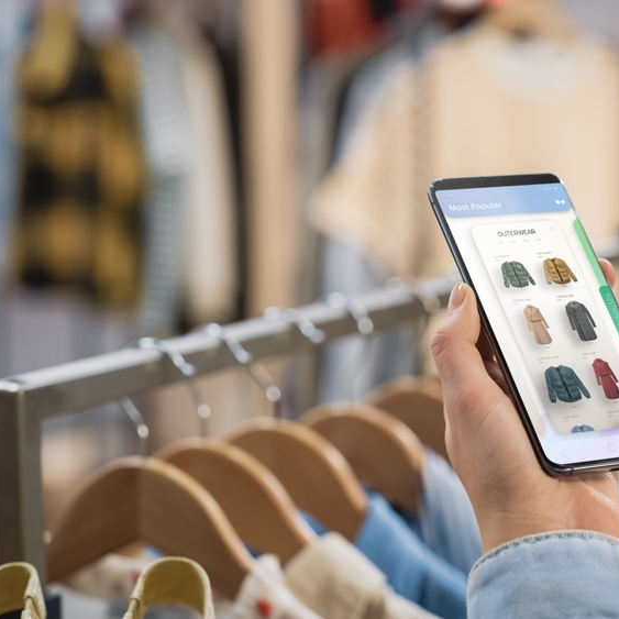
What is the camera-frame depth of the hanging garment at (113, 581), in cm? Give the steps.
Edges: (63, 582), (153, 562)
True span parallel to the image plane ≈ 4.3 cm
Span in pixels = √((153 - 63)² + (582 - 562)²) = 92 px
Focal length ≈ 2080 px
Distance from the camera = focal length · true span / span in pixels = 2080 · 4.3 / 92 = 97.2 cm
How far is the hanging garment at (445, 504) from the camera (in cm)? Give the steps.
Edges: (424, 450), (467, 572)
True span parallel to the image plane ≈ 6.6 cm
Span in pixels = √((467 - 424)² + (572 - 450)²) = 129 px
Distance from the camera = focal length · true span / span in pixels = 2080 · 6.6 / 129 = 106.4 cm
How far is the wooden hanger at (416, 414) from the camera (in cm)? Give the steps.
Edges: (367, 397), (448, 458)
True span parallel to the image plane ≈ 5.7 cm
Span in pixels = √((448 - 367)² + (458 - 397)²) = 101 px
Distance from the camera = focal length · true span / span in pixels = 2080 · 5.7 / 101 = 117.4 cm
